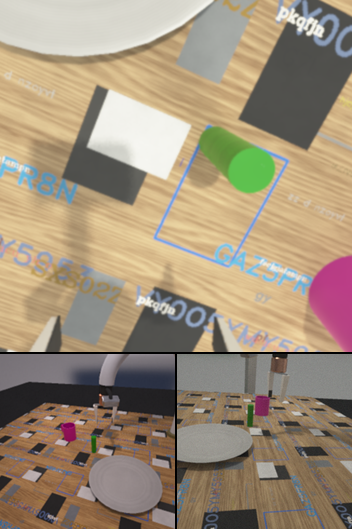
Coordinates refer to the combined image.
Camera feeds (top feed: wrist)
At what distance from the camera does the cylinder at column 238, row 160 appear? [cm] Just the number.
17.4
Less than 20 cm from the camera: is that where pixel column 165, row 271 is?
no
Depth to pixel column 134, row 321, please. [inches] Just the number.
11.6
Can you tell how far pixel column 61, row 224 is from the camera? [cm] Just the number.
26.4
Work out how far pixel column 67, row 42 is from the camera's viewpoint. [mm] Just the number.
212
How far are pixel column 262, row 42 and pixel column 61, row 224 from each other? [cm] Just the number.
20.4
